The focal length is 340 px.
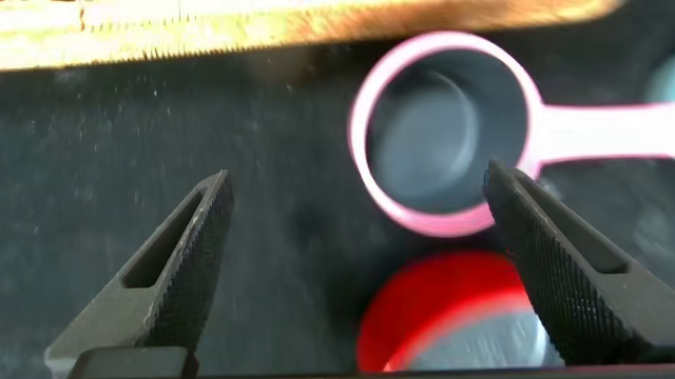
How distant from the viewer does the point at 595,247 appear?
3.15 inches

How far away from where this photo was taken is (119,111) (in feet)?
0.635

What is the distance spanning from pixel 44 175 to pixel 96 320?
176mm

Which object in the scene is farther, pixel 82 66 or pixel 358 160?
pixel 82 66

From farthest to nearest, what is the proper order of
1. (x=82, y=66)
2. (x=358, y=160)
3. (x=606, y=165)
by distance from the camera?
(x=606, y=165) → (x=82, y=66) → (x=358, y=160)

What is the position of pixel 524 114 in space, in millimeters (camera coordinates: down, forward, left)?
(-35, 159, -91)

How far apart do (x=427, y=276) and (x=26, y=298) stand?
24.3 centimetres

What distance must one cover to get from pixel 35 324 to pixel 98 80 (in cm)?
15.5

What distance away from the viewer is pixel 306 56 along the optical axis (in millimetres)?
195

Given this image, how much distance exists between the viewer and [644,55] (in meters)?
0.207

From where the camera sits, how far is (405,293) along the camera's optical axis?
199 millimetres

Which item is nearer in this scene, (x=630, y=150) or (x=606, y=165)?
(x=630, y=150)

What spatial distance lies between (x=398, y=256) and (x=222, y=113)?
0.139 meters

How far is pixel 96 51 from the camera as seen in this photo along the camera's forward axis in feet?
0.579

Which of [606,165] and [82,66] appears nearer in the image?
[82,66]

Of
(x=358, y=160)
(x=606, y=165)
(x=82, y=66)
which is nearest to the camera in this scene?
(x=358, y=160)

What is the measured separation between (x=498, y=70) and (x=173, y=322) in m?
0.163

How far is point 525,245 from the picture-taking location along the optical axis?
0.315 ft

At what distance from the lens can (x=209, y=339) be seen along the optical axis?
0.219 m

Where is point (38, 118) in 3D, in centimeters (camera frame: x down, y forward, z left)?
(-4.0, 19.1, 16.6)

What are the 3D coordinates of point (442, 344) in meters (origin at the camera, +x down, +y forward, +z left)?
(0.108, 0.234, -0.077)

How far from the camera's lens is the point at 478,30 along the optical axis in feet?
0.644

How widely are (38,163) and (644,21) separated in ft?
1.206
